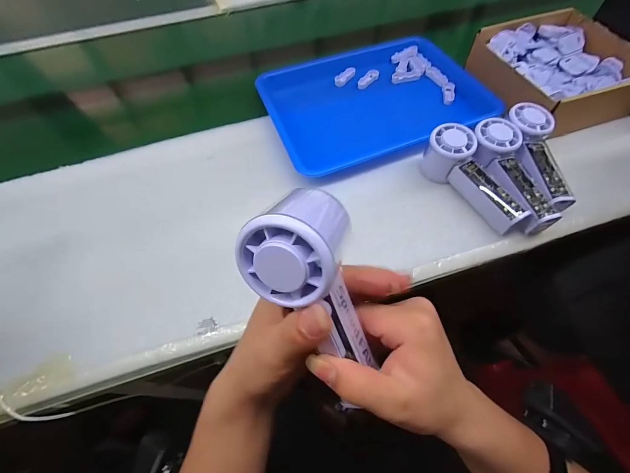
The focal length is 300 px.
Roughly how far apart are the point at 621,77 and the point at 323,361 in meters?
0.640

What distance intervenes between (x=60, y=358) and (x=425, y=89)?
641 millimetres

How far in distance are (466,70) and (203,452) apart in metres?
0.643

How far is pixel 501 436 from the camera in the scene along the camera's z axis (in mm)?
226

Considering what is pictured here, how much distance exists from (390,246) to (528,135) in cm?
23.7

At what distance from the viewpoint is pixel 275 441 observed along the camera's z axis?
0.410 metres

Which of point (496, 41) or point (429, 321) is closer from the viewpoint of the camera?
point (429, 321)

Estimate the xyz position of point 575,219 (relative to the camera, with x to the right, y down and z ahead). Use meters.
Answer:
(0.335, -0.022, 0.389)

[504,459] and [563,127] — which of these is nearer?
[504,459]

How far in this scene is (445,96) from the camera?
51.0 centimetres

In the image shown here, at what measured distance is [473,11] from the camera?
940 millimetres

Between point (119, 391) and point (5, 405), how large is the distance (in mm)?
108

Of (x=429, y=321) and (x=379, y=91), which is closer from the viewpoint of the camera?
(x=429, y=321)

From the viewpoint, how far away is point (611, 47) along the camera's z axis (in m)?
0.475

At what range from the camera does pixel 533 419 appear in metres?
0.264

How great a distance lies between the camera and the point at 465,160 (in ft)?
1.279

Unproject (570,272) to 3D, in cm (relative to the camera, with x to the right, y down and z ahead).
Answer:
(41.2, 5.8, 48.9)

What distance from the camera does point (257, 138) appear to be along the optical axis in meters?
0.467

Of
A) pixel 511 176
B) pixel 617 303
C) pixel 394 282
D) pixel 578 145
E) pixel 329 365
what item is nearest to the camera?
pixel 329 365

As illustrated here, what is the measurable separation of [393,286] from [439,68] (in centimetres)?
50.4

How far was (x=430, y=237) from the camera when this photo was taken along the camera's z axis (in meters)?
0.381

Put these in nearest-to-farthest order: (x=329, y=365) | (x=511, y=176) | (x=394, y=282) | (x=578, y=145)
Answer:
(x=329, y=365)
(x=394, y=282)
(x=511, y=176)
(x=578, y=145)

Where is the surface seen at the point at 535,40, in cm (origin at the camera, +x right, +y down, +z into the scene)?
(38.7, -34.3, 53.0)
